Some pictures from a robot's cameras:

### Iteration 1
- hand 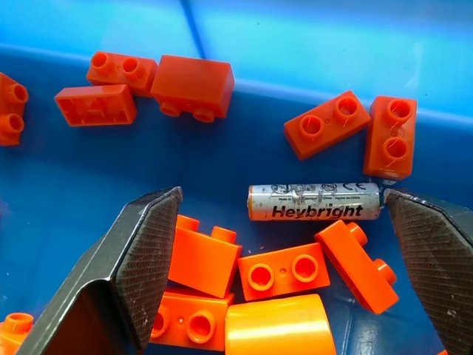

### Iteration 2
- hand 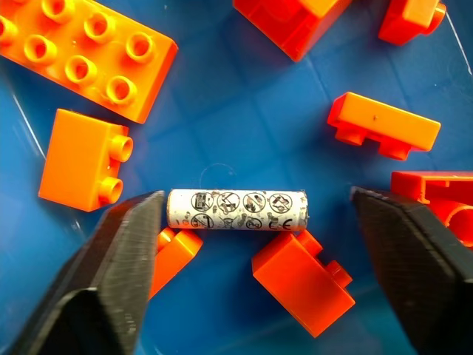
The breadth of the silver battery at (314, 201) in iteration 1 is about 0.014 meters.
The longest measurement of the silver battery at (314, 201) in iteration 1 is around 0.052 meters.
